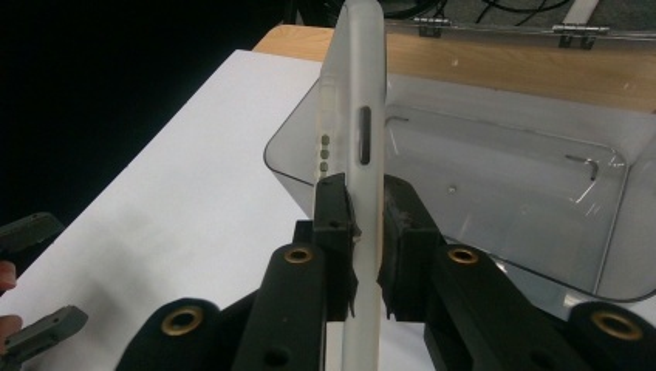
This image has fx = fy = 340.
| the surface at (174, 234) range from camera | 37 cm |
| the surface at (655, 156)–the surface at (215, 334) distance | 34 cm |
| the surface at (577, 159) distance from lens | 27 cm |
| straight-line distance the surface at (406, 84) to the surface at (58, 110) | 70 cm |
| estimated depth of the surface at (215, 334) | 6 cm |
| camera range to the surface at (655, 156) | 25 cm |
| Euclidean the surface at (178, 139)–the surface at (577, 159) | 45 cm |
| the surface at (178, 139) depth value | 45 cm |
